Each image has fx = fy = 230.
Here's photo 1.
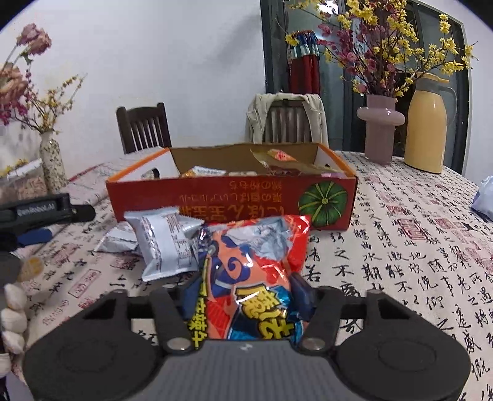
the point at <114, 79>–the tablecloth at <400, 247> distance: 118 cm
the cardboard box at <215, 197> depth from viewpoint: 26 cm
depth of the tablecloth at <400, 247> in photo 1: 23 cm
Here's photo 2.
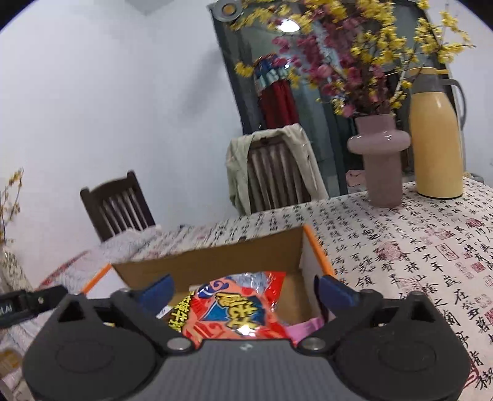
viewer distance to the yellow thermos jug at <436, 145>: 35 cm
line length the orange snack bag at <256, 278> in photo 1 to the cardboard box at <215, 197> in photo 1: 16 cm
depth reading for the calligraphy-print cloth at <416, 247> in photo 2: 28 cm
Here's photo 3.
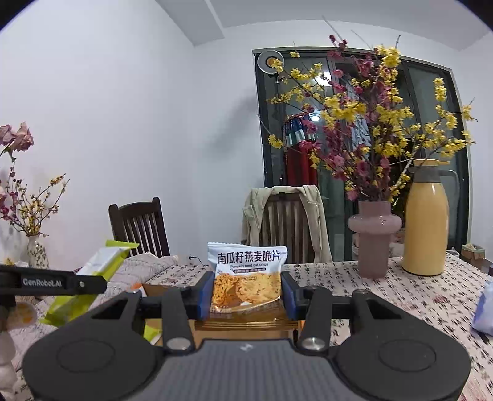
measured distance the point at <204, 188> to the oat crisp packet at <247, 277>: 190 cm
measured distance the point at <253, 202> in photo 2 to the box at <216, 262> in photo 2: 105 cm
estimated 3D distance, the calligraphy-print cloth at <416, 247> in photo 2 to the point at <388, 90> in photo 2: 33 cm
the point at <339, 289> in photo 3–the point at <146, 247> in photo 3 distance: 100 cm
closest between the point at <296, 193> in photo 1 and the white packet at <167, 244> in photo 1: the white packet at <167, 244> in photo 1
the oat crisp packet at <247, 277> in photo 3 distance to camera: 14 cm
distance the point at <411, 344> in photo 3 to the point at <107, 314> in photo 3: 10 cm
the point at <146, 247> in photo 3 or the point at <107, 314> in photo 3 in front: the point at <107, 314> in photo 3
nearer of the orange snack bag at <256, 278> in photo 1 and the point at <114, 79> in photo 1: the orange snack bag at <256, 278> in photo 1
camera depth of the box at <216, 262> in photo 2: 32 cm
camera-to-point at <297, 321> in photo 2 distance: 23 cm
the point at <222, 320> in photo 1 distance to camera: 10 cm
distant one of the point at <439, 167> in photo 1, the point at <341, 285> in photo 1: the point at <439, 167> in photo 1
